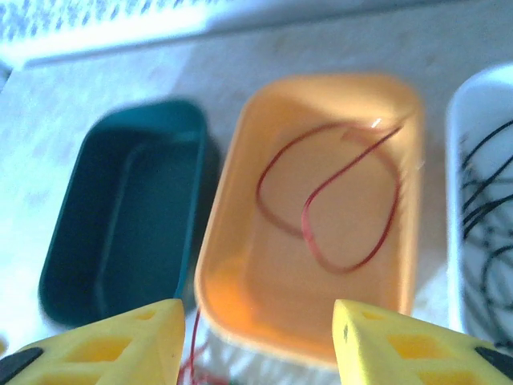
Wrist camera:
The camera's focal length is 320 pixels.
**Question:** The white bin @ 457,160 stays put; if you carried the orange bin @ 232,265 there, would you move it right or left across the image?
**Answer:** right

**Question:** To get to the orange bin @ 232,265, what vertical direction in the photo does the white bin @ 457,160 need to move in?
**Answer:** down

